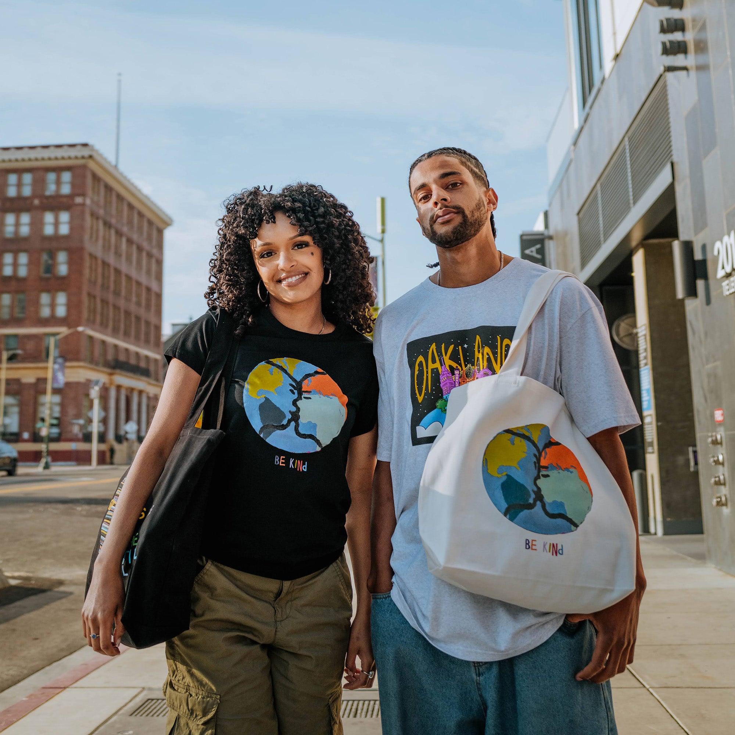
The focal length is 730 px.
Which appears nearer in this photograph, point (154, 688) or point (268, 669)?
point (268, 669)

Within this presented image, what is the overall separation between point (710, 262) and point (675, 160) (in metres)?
1.73

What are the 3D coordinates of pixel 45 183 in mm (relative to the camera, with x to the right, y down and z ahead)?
(-25264, -14398, 57406)

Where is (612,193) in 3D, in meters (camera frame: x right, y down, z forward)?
(3.96, -2.82, 11.84)

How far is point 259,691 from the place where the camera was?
7.16ft

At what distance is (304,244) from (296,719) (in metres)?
1.52

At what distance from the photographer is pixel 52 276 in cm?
5691

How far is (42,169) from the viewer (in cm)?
5750

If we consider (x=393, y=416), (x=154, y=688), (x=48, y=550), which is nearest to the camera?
(x=393, y=416)

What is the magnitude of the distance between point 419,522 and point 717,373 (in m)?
6.82

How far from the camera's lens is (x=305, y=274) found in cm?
247

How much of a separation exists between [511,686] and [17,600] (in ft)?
21.5

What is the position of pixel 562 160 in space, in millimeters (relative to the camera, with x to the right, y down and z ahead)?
(4183, -4444, 15734)

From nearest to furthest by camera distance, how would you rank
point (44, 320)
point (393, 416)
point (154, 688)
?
1. point (393, 416)
2. point (154, 688)
3. point (44, 320)

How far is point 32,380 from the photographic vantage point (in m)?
56.1

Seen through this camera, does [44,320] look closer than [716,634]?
No

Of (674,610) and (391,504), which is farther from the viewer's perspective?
(674,610)

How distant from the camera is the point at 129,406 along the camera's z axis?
66438mm

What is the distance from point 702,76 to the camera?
7781 millimetres

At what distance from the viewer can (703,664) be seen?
15.0 feet

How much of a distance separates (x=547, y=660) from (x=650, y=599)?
5398 mm

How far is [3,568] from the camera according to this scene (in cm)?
873

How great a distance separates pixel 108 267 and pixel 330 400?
63.8 meters
